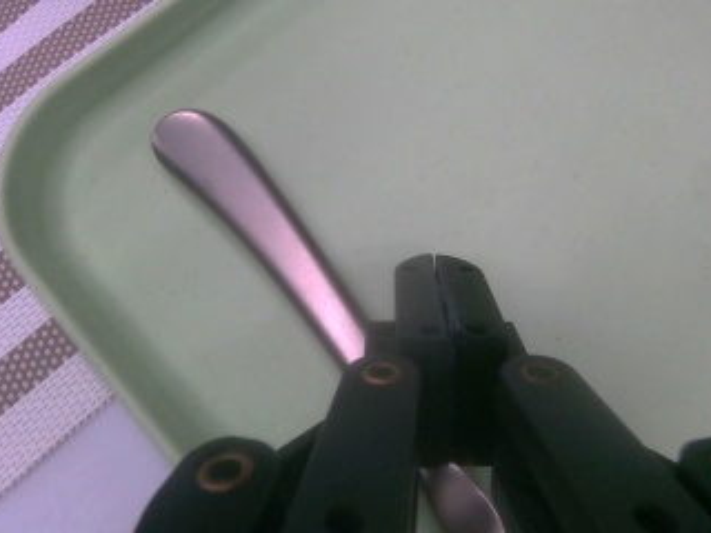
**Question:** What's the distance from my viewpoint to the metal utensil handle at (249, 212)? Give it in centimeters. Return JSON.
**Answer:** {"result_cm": 12.1}

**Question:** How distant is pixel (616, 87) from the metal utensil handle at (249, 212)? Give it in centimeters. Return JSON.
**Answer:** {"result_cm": 10.3}

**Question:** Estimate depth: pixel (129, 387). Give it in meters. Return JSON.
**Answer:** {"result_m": 0.106}

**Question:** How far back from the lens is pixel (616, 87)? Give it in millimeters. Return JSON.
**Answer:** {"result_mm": 126}

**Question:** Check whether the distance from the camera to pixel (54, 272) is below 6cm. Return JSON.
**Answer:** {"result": false}

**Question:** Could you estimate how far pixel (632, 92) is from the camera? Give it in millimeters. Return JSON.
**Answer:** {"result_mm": 126}

